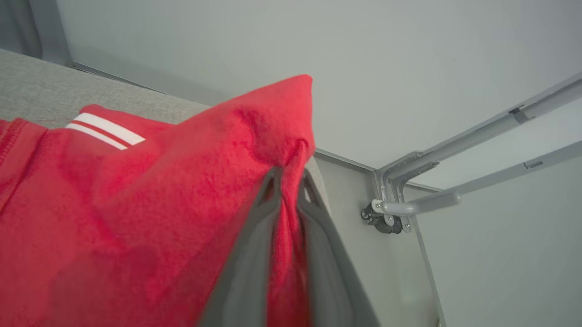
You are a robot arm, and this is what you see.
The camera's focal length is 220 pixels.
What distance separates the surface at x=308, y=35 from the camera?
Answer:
41.8 centimetres.
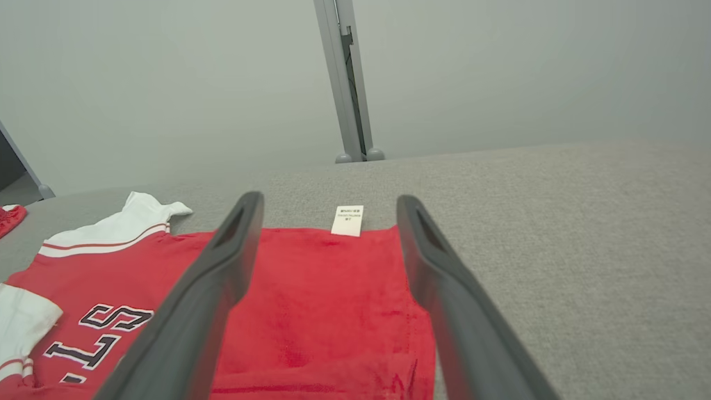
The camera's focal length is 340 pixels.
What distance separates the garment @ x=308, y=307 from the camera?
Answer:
24.2 centimetres.
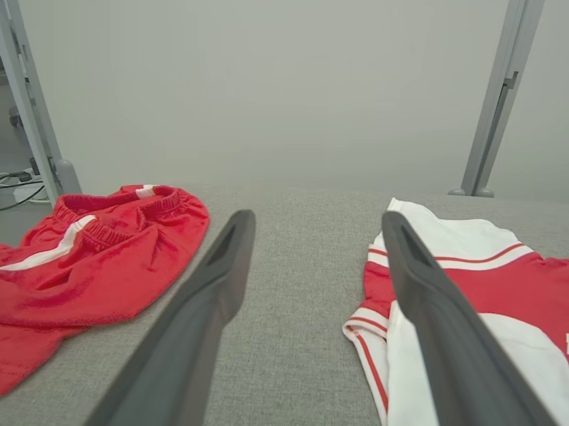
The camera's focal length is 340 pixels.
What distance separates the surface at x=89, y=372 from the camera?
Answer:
23.9 centimetres.
